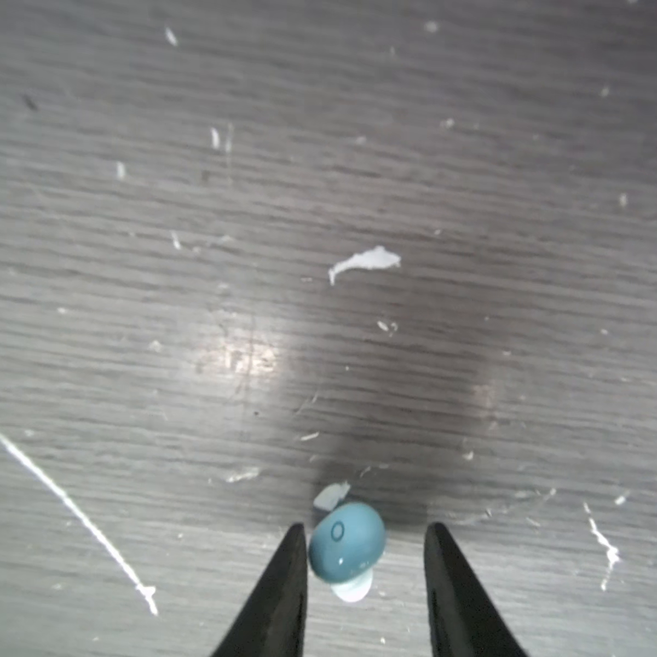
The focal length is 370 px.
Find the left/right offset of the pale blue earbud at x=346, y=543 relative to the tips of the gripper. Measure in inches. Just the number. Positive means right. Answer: -0.3
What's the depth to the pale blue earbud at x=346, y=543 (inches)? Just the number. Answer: 3.5
